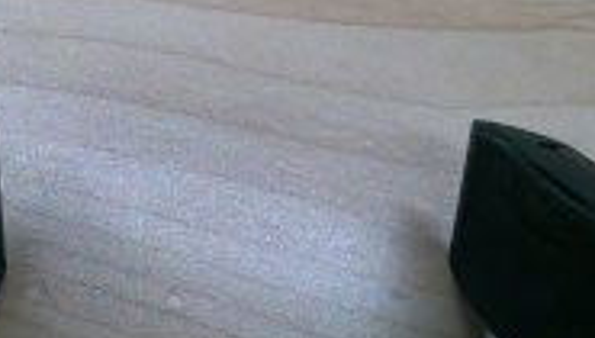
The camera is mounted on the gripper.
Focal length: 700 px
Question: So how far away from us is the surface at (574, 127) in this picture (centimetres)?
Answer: 12.7 centimetres

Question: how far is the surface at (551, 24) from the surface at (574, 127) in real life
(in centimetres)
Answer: 2.2 centimetres

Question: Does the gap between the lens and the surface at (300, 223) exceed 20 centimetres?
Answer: No

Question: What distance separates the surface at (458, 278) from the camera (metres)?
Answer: 0.109 metres

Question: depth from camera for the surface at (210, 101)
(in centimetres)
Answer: 11.7 centimetres

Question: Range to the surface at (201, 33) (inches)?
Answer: 4.8 inches

